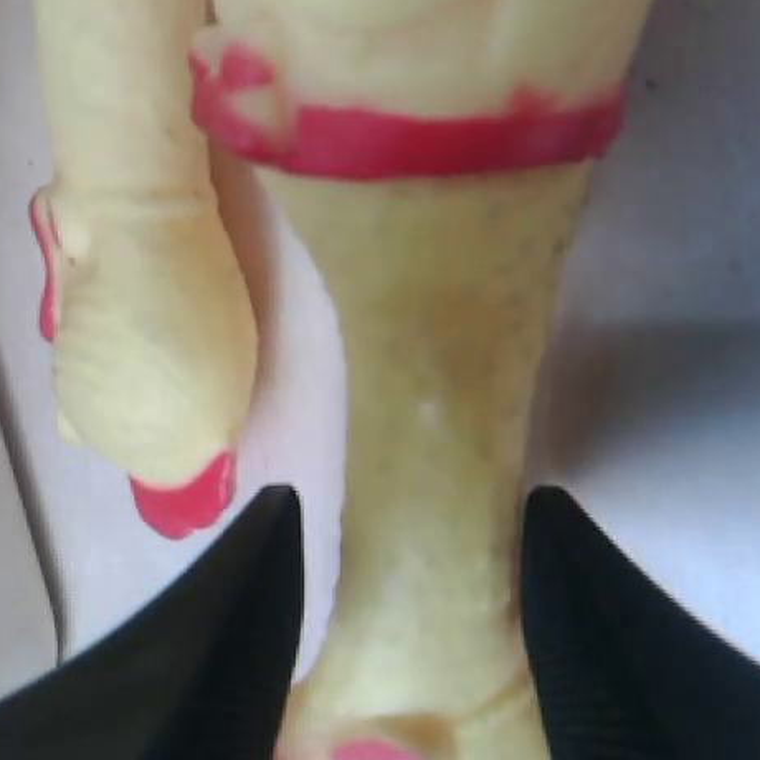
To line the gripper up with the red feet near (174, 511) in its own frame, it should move 48 mm left and 20 mm down.
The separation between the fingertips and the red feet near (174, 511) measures 65 mm.
